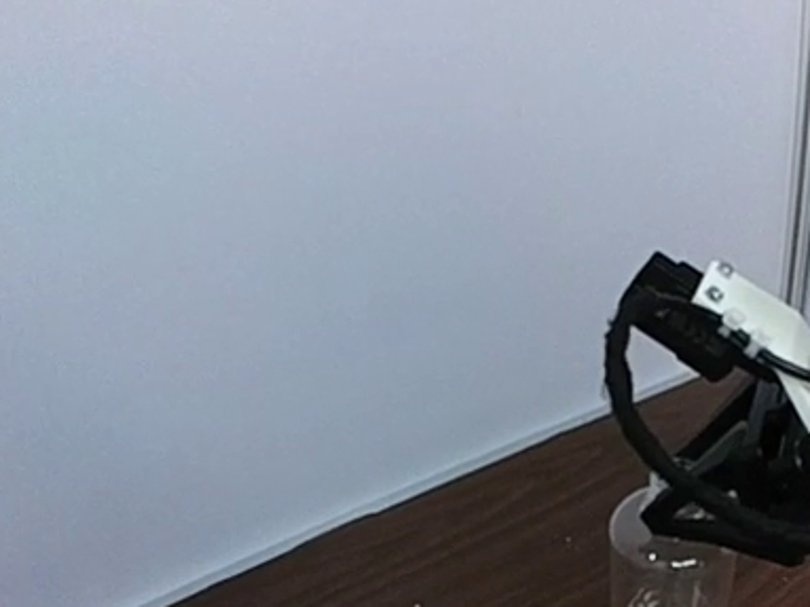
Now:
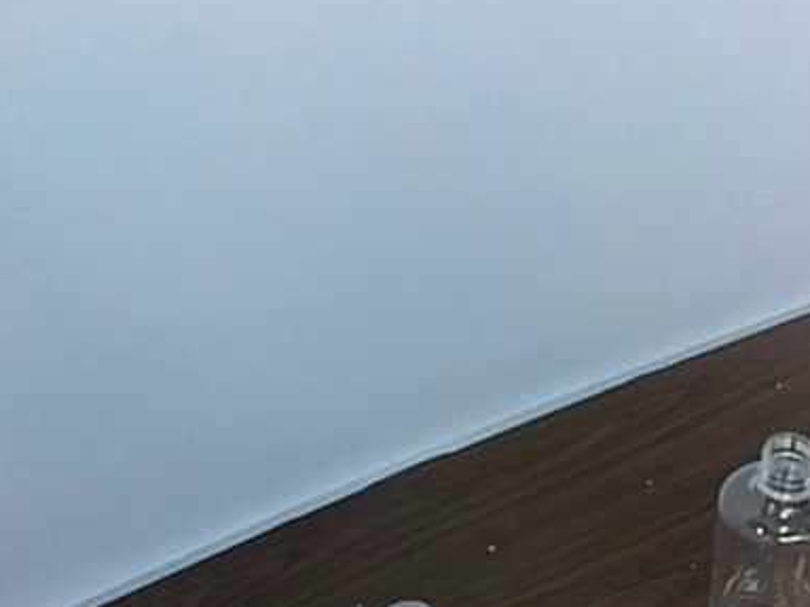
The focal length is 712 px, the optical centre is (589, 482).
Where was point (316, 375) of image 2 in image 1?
[244, 438]
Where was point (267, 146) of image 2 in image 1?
[197, 215]
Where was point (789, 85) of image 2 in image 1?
[705, 145]
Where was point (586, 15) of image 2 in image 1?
[507, 83]
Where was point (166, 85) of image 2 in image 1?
[100, 153]
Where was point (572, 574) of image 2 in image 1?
out of view
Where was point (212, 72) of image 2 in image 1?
[145, 141]
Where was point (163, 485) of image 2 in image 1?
[98, 546]
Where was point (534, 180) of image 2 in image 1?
[454, 246]
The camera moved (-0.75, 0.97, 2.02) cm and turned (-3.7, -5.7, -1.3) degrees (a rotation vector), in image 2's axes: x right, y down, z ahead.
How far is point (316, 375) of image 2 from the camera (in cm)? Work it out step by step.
In image 1: (244, 438)
Lens distortion: too large to triangulate
Depth ≈ 56.5 cm
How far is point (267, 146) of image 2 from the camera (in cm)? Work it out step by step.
In image 1: (197, 215)
Lens distortion: too large to triangulate
Depth ≈ 44.7 cm
